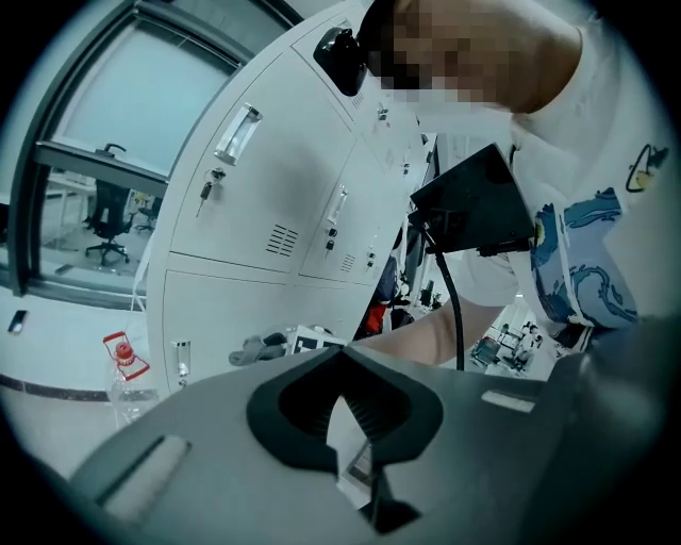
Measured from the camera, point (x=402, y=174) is 65.6 centimeters away.
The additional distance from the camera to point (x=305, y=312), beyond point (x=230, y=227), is 24.6 centimeters.
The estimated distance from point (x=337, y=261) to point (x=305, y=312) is 19.3 centimeters.
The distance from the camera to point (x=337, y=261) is 51.9 centimeters.
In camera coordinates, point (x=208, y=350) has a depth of 27.5 centimeters.
